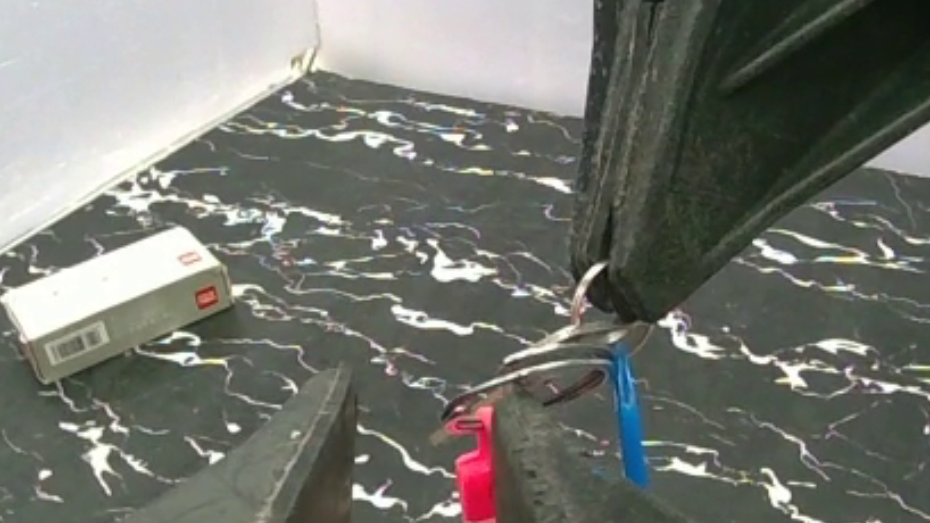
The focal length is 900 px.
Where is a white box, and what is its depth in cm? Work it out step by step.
Location: (117, 301)
Opposite edges: (19, 341), (214, 259)
Span in pixels = √((214 − 19)² + (341 − 259)²) = 212 px
True span ≈ 11.2 cm
Distance from the camera = focal length × true span ÷ span in pixels = 900 × 11.2 ÷ 212 = 47.5 cm
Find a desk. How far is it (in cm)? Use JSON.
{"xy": [901, 353], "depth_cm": 45.7}
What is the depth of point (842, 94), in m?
0.145
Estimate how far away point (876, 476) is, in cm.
39.0
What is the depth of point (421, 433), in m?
0.432
